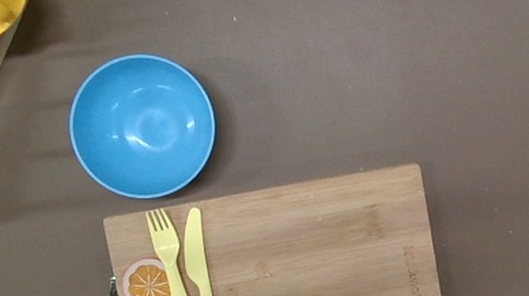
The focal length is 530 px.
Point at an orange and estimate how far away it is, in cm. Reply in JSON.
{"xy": [143, 285], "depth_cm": 53.5}
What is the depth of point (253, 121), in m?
0.550
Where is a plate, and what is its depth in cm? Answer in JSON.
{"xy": [140, 116], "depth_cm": 52.9}
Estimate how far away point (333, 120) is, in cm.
55.4
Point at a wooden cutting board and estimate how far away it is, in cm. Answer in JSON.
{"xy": [321, 265], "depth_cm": 54.6}
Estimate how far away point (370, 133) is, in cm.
55.6
